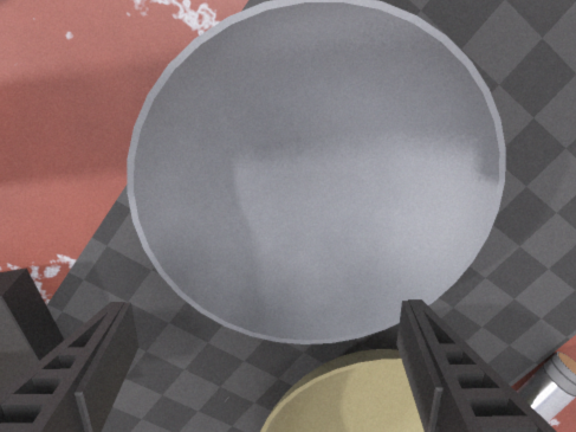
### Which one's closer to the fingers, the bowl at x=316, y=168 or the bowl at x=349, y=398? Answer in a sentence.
It's the bowl at x=316, y=168.

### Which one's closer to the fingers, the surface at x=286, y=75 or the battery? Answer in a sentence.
It's the surface at x=286, y=75.

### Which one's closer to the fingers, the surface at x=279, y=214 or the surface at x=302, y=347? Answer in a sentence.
It's the surface at x=279, y=214.

